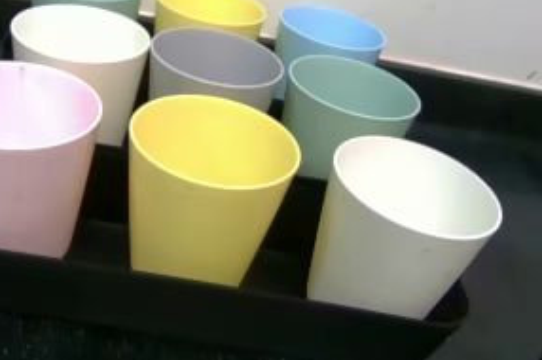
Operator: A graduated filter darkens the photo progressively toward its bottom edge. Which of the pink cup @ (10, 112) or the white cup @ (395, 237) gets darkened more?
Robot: the white cup
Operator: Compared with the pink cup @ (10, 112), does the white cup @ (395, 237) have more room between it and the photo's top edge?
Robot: yes
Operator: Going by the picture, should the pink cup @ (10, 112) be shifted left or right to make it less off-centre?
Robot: right
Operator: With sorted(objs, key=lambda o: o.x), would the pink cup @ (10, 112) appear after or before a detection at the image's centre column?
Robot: before
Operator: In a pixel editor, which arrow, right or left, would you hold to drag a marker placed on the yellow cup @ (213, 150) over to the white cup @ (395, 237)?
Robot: right
